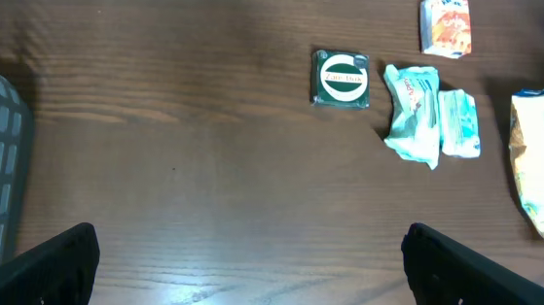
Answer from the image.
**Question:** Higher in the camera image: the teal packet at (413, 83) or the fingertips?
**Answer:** The teal packet at (413, 83)

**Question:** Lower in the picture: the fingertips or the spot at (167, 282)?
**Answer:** The spot at (167, 282)

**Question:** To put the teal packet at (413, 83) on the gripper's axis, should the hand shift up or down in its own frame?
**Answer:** Down

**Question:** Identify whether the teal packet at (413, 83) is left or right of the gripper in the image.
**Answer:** Right

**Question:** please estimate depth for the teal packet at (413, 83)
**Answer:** 369 millimeters

